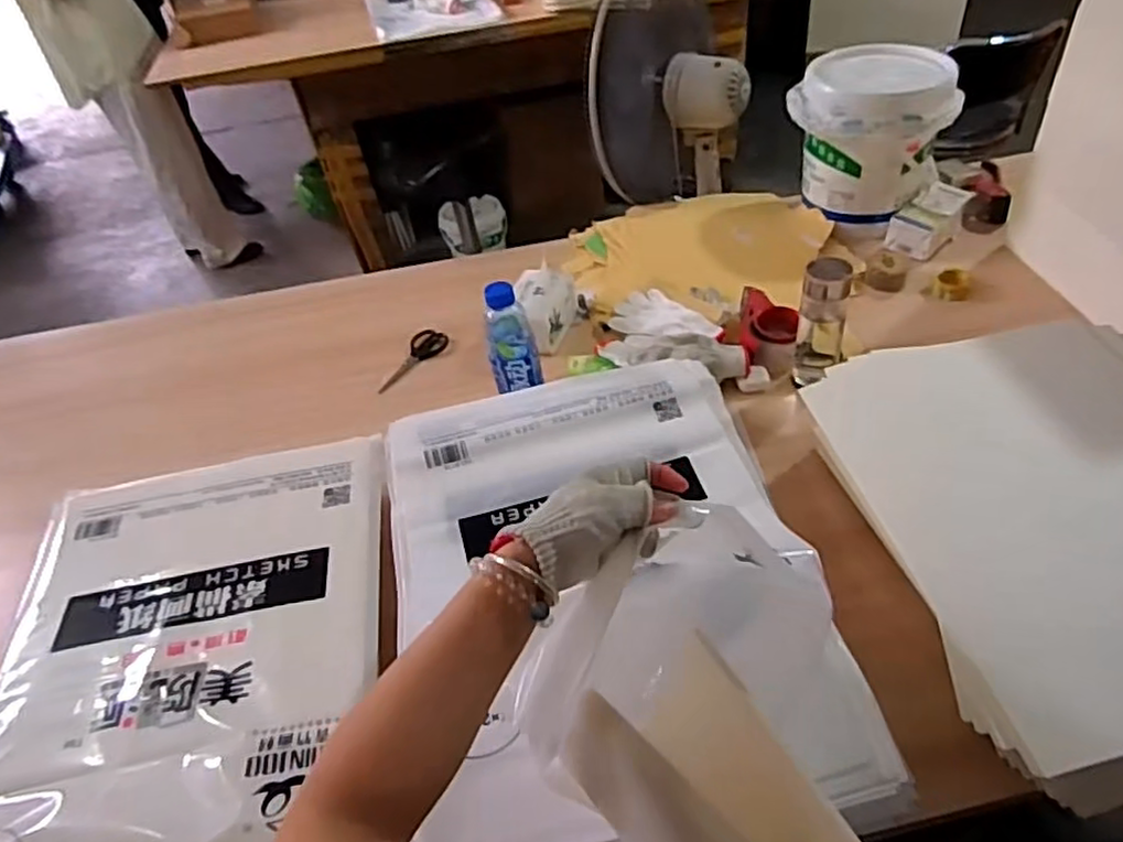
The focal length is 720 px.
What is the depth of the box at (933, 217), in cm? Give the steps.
Opposite edges: (946, 183), (910, 259)
Physical size ≈ 15.1 cm
Size in pixels = √((946 − 910)² + (259 − 183)²) = 84 px
Depth = focal length × physical size / size in pixels = 720 × 15.1 / 84 = 129.4 cm
